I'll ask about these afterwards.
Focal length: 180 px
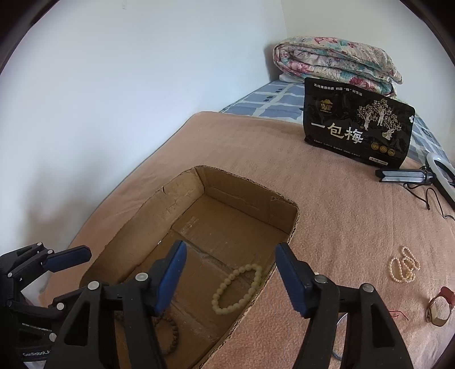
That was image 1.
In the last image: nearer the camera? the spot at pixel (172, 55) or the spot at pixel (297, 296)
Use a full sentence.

Between the spot at pixel (297, 296) and the spot at pixel (172, 55), the nearer to the camera turns out to be the spot at pixel (297, 296).

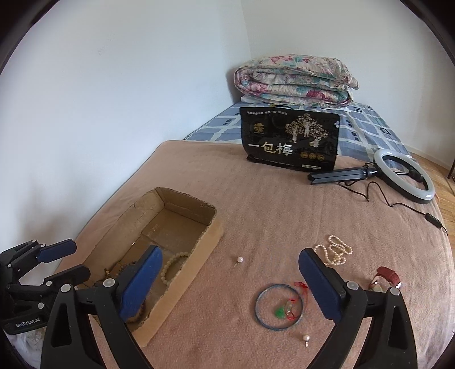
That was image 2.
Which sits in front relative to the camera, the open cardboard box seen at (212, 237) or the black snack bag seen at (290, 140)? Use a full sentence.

In this photo, of the open cardboard box seen at (212, 237) and the black snack bag seen at (290, 140), the one closer to the camera is the open cardboard box.

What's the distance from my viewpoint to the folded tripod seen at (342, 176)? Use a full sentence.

The z-distance from the camera to the folded tripod seen at (342, 176) is 34.6 cm.

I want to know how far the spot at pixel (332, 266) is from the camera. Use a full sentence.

By my estimate, the spot at pixel (332, 266) is 22.6 cm from the camera.

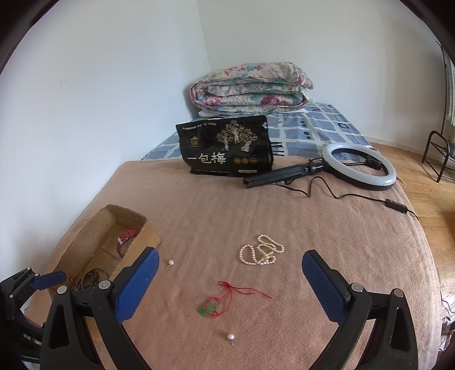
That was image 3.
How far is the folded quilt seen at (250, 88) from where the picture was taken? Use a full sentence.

Along the camera's viewing axis, the folded quilt seen at (250, 88) is 88.6 cm out.

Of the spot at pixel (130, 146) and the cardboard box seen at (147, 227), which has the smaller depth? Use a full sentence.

Of the spot at pixel (130, 146) and the cardboard box seen at (147, 227), the one in front from the camera's view is the cardboard box seen at (147, 227).

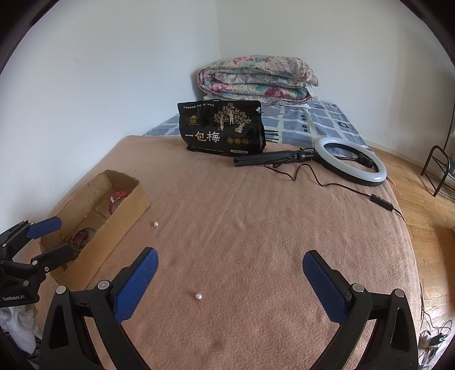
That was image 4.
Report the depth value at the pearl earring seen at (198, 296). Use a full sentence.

The pearl earring seen at (198, 296) lies at roughly 20.8 cm from the camera.

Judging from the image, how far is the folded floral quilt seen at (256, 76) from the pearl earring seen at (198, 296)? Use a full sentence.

The folded floral quilt seen at (256, 76) and the pearl earring seen at (198, 296) sit about 110.3 cm from each other.

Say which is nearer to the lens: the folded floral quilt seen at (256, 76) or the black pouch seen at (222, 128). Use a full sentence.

Looking at the folded floral quilt seen at (256, 76) and the black pouch seen at (222, 128), the camera sits closer to the black pouch.

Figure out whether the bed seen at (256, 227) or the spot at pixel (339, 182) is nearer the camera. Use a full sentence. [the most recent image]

Checking the spot at pixel (339, 182) against the bed seen at (256, 227), the one with less depth is the bed seen at (256, 227).

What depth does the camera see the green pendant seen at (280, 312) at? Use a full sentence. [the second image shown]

The distance from the camera to the green pendant seen at (280, 312) is 19.5 cm.

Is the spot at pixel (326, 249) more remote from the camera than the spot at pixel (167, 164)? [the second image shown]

no

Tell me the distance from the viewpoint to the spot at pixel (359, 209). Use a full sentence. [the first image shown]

From where the picture was taken, the spot at pixel (359, 209) is about 22.2 cm away.

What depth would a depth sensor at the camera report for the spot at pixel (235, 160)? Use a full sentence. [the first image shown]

By my estimate, the spot at pixel (235, 160) is 34.8 cm from the camera.

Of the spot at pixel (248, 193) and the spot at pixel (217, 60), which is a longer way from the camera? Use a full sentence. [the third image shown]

Of the spot at pixel (248, 193) and the spot at pixel (217, 60), the one with the larger depth is the spot at pixel (217, 60).

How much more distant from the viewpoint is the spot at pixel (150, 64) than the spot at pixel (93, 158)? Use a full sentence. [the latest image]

The distance from the camera to the spot at pixel (150, 64) exceeds that to the spot at pixel (93, 158) by 10.3 cm.

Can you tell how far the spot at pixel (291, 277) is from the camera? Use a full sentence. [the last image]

Looking through the camera, the spot at pixel (291, 277) is about 22.3 cm away.

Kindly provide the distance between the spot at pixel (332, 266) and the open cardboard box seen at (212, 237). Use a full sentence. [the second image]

The segment joining the spot at pixel (332, 266) and the open cardboard box seen at (212, 237) has a length of 20.1 cm.

